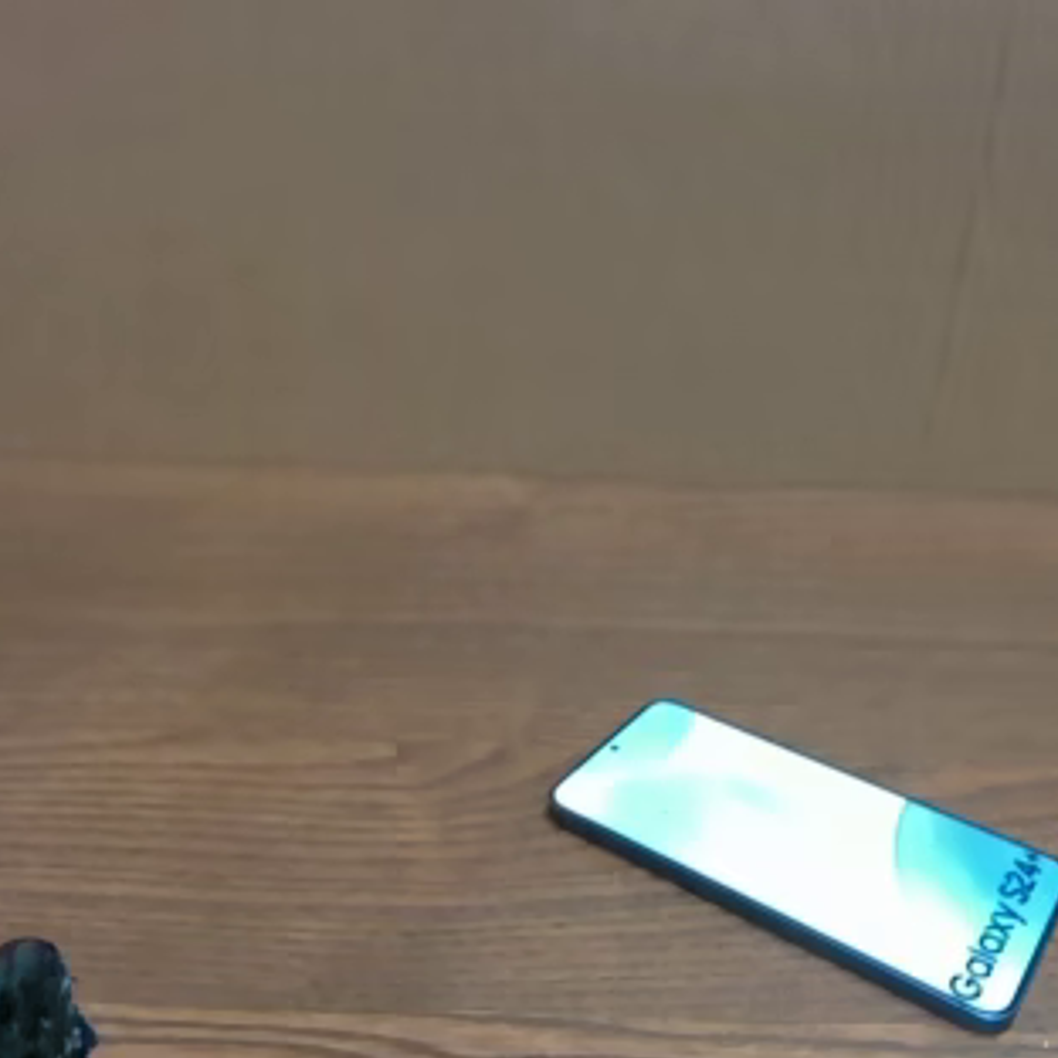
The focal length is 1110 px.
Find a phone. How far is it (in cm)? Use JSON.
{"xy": [896, 886], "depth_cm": 33.9}
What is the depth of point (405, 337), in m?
0.599
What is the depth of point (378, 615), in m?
0.490
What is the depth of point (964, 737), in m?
0.425
